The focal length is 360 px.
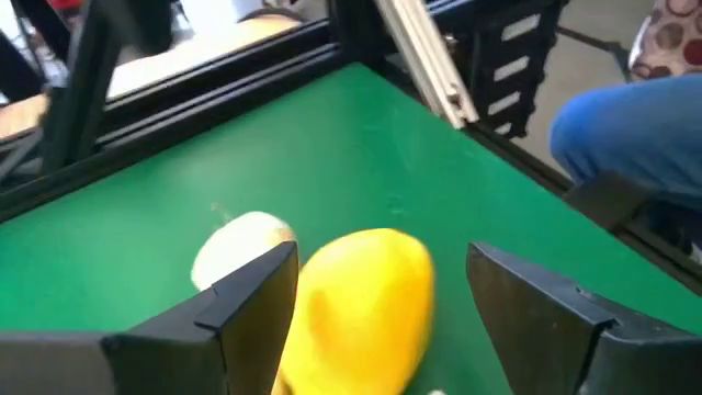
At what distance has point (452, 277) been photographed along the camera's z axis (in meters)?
0.15

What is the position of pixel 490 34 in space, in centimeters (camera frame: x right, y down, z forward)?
(11.3, -13.8, 29.3)

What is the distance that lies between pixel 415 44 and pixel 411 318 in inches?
6.23

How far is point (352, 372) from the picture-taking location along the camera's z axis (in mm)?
97

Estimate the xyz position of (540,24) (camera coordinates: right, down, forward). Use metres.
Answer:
(0.166, -0.158, 0.315)

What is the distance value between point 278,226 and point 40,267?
0.474ft

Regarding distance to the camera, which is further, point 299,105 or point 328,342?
point 299,105

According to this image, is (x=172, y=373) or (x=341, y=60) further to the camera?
(x=341, y=60)

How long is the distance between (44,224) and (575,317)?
0.26m

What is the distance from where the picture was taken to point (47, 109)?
0.674ft

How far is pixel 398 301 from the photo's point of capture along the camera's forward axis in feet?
0.34

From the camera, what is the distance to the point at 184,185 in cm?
20.8

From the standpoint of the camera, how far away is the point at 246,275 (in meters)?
0.08

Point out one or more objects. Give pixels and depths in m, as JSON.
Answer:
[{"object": "white garlic bulb", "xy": [233, 244], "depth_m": 0.128}]

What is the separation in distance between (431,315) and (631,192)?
120 millimetres

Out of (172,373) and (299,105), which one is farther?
(299,105)

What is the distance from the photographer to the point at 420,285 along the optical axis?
0.354 ft

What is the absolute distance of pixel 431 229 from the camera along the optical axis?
0.16 metres
